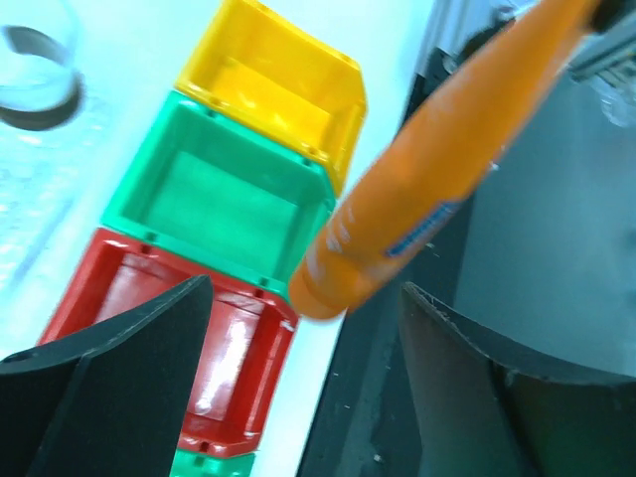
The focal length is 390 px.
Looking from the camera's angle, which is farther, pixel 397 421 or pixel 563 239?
pixel 563 239

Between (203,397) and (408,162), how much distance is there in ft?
1.053

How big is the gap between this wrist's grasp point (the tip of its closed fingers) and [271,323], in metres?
0.212

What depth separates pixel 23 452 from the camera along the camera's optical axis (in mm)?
61

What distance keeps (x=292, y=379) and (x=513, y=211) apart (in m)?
0.389

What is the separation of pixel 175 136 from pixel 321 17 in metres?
0.264

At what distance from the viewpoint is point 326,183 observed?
14.21 inches

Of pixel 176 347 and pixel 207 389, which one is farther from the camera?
pixel 207 389

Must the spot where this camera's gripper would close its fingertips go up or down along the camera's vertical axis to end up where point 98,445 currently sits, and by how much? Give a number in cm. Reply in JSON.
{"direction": "down", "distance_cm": 2.3}

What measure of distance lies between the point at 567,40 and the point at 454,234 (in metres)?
0.455

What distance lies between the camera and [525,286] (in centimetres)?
53.1

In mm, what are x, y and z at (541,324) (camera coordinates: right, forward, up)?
(308, 530, -112)

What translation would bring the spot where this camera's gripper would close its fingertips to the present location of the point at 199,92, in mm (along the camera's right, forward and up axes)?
(-88, 160, 136)

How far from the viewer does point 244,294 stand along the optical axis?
0.299m

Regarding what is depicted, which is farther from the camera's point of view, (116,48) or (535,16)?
(116,48)

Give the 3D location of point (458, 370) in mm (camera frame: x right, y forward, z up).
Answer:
(31, 85, -28)

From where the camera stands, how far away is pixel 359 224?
109mm

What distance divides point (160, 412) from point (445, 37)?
0.613 metres

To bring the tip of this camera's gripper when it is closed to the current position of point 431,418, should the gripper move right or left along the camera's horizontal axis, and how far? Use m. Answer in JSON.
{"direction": "right", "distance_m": 0.037}

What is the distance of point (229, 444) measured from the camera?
28.0cm

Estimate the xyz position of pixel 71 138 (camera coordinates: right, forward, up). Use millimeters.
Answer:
(-215, 340, 92)

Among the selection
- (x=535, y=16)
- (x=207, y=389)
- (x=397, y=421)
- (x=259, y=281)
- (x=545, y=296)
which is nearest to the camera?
(x=535, y=16)

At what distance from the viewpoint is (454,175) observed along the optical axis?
8.2 centimetres

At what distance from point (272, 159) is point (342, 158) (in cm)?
8.3

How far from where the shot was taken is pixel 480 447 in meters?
0.074

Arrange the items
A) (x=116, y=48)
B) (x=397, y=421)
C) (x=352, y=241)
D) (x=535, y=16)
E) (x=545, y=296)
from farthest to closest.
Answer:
(x=545, y=296) > (x=397, y=421) > (x=116, y=48) > (x=352, y=241) > (x=535, y=16)

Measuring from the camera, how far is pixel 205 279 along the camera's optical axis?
148 mm
